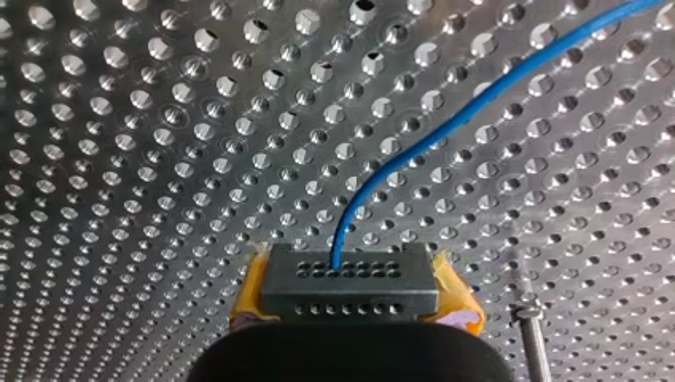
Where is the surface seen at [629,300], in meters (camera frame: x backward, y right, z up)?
(-0.267, 0.161, -0.053)

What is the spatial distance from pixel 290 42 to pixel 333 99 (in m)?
0.03

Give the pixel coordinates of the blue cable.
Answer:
[448, 123]

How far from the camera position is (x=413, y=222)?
0.24 m

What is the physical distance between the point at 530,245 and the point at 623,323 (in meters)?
0.09

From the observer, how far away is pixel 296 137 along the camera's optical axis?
0.689 ft

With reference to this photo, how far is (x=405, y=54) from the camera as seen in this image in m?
0.18

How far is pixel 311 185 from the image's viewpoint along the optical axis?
9.09 inches

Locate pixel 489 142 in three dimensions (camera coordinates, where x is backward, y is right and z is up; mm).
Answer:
(-201, 63, 26)

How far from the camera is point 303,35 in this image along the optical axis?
6.93 inches

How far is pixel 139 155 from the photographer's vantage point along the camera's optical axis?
228 millimetres

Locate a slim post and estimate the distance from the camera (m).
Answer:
[532, 338], 0.274 m

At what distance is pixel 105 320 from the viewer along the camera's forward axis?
1.136 ft

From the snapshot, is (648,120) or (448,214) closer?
(648,120)

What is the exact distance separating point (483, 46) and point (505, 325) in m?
0.19

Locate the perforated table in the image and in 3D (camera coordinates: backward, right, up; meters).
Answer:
(120, 159), at (-0.231, -0.105, 0.021)

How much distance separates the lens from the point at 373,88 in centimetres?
18.9

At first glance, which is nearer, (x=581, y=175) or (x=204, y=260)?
(x=581, y=175)

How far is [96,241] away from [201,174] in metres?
0.10

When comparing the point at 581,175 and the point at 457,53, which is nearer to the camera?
the point at 457,53
